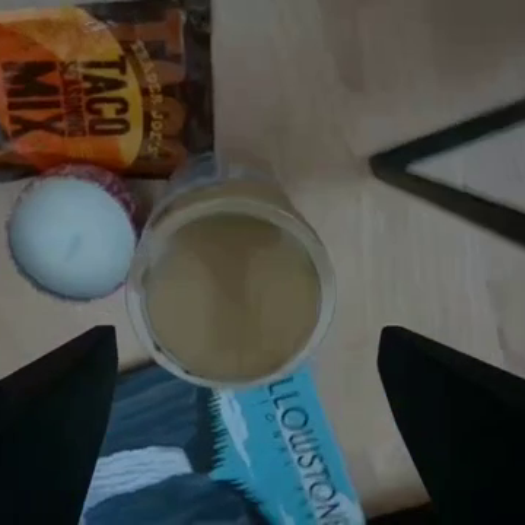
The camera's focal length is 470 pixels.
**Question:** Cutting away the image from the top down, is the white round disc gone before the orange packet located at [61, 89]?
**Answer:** no

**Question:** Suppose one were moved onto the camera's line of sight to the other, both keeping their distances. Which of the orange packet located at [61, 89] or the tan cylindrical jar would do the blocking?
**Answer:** the tan cylindrical jar

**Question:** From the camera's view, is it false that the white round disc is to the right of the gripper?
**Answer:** yes

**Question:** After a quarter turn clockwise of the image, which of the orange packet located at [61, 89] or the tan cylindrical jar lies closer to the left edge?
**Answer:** the tan cylindrical jar

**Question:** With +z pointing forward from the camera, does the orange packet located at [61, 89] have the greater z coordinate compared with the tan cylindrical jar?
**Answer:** yes

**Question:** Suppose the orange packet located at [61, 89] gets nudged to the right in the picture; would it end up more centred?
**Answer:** yes

